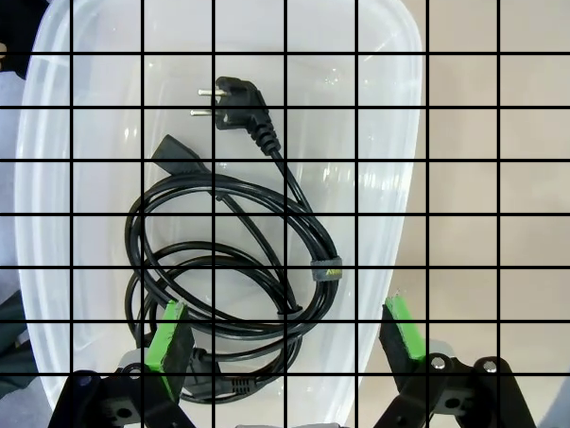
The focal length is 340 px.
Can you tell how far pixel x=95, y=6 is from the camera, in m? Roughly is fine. Its depth is about 0.15 m.
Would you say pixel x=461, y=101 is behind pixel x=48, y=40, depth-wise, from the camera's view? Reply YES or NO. YES
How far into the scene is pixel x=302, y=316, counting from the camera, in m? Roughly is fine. Roughly 0.23 m from the viewpoint.
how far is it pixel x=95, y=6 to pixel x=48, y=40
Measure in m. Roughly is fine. It's about 0.03 m.
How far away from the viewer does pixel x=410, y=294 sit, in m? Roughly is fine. The camera is 0.29 m from pixel x=410, y=294.
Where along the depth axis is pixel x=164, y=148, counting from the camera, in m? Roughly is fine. It's about 0.23 m away.
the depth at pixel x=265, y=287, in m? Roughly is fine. It's 0.26 m away.
